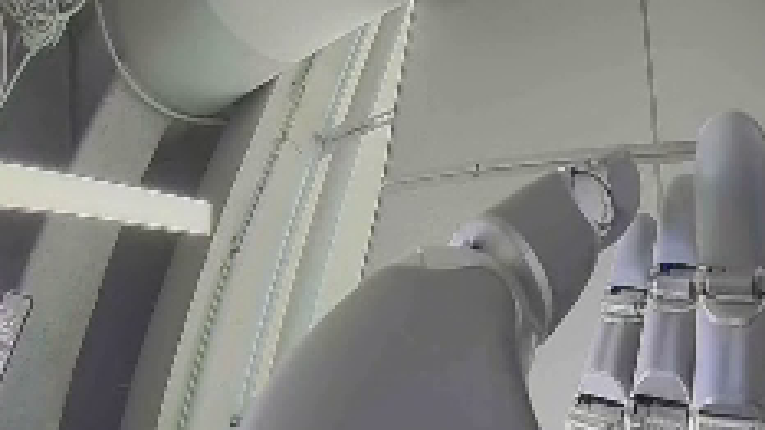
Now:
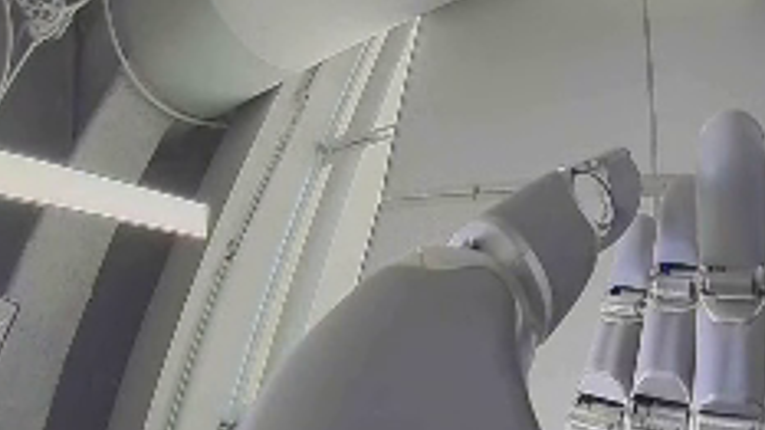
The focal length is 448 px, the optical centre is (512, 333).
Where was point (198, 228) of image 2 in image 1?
[201, 225]
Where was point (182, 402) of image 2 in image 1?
[192, 399]
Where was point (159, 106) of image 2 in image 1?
[156, 107]
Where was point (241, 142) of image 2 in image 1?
[240, 138]
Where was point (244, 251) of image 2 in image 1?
[248, 245]
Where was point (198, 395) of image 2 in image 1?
[208, 391]
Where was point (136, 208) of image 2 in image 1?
[138, 210]
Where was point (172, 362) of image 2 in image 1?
[181, 361]
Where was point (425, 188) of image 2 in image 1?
[426, 170]
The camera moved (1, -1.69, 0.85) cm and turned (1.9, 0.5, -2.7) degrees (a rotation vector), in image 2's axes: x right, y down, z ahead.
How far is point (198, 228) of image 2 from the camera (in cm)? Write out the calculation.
In image 1: (201, 225)
Lens distortion: too large to triangulate
Depth by eye ≈ 134.1 cm
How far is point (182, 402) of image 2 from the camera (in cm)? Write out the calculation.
In image 1: (192, 399)
Lens distortion: too large to triangulate
Depth by eye ≈ 135.5 cm
